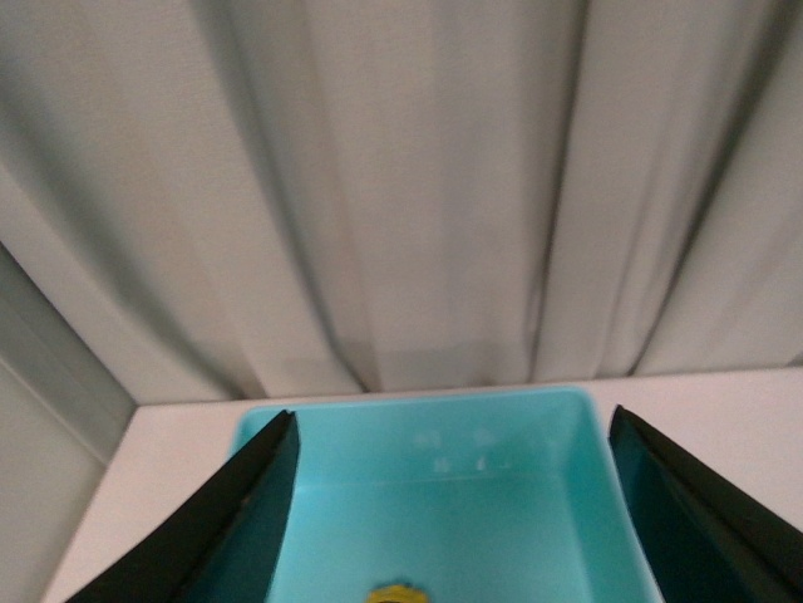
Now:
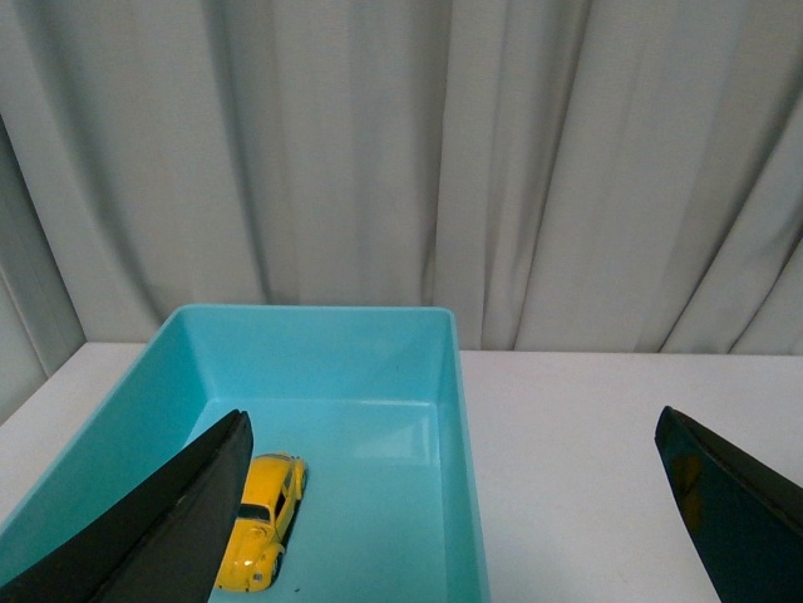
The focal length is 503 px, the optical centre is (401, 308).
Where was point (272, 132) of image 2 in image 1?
[324, 175]
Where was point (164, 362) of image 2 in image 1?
hidden
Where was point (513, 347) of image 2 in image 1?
[634, 371]
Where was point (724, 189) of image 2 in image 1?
out of view
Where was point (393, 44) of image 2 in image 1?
[501, 40]
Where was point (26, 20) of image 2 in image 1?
out of view
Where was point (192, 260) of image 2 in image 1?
[242, 330]
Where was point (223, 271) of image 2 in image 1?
[282, 337]
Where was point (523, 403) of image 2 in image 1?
hidden
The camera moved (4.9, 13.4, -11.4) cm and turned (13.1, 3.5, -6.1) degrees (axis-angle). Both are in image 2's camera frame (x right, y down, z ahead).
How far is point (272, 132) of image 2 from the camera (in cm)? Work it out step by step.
In image 1: (324, 175)
Lens distortion: small
With the camera's turn undone = (324, 175) rotated by (-13.1, -3.5, 6.1) degrees = (304, 283)
Parallax in y = 283 - 132 = 151 px
Pixels from centre = 283 - 308 = -25 px
Depth = (focal length × move down - pixels from centre × move ahead) / parallax = (503 × 13.4 - (-25) × (-11.4)) / 151 = (6740.2 - 285) / 151 = 6455.2 / 151 = 42.7 cm
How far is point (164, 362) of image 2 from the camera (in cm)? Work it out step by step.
In image 1: hidden, so can't triangulate
Estimated depth ≈ 39.9 cm
